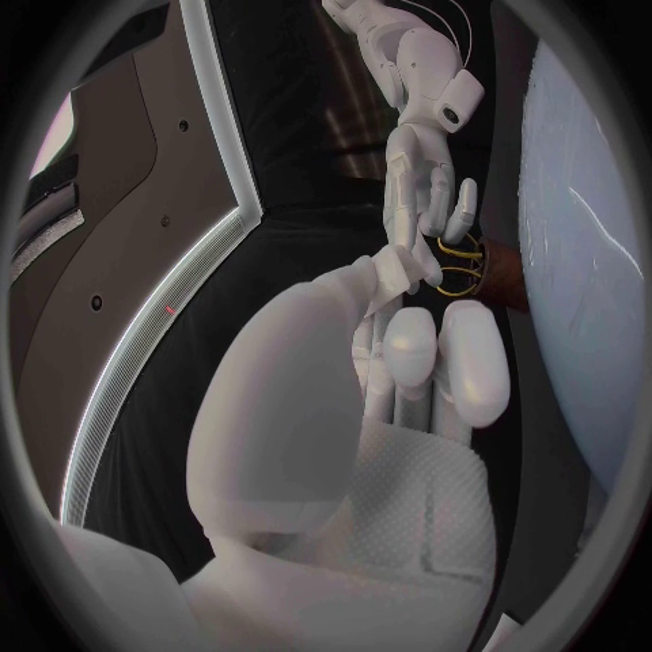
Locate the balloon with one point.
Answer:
(587,243)

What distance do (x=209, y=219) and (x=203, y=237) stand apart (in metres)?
0.12

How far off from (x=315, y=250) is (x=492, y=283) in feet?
3.09

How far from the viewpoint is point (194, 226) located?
1.06 meters

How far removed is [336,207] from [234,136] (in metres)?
0.94

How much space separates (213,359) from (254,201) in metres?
1.16

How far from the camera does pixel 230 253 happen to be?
136.5 cm

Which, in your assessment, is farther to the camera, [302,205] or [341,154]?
[302,205]

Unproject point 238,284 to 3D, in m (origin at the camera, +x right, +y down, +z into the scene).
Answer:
(-0.570, -0.218, 1.089)

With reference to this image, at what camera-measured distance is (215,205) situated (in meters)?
1.14

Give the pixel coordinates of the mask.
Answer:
(397, 268)

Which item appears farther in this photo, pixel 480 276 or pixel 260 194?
pixel 260 194

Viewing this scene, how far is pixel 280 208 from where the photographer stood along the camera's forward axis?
4.808 feet

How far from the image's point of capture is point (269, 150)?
1134 millimetres

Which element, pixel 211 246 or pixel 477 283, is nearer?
pixel 477 283

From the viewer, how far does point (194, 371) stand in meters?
0.80

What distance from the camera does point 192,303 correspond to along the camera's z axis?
1143 millimetres

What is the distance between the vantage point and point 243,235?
4.689 feet

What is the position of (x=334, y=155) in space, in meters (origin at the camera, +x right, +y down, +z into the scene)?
(0.046, -0.900, 1.014)
